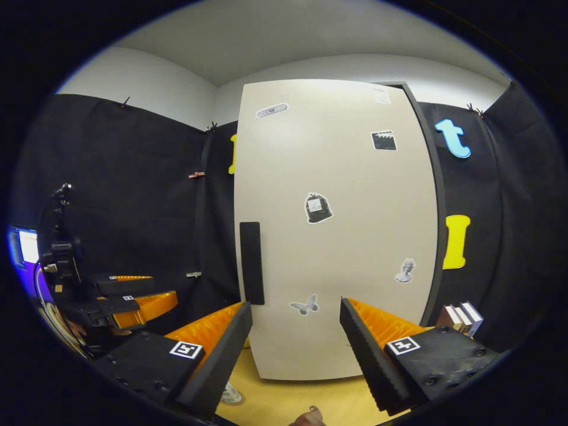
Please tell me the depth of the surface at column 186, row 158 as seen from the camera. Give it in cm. It's roughly 101.1 cm from the lens.
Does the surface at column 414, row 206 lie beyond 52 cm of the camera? No
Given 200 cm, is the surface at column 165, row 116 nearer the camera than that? Yes
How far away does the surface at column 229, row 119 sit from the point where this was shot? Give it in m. Depth: 1.186 m.
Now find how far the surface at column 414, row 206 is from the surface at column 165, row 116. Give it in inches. Straight line: 57.0 in.
